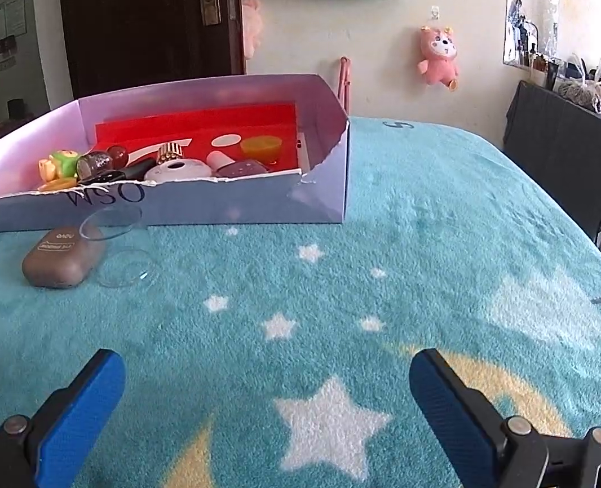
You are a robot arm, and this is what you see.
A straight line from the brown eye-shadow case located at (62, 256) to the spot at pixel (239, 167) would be 134mm long.
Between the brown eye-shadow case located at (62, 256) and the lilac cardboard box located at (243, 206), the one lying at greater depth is the lilac cardboard box.
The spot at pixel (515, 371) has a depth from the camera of 123mm.
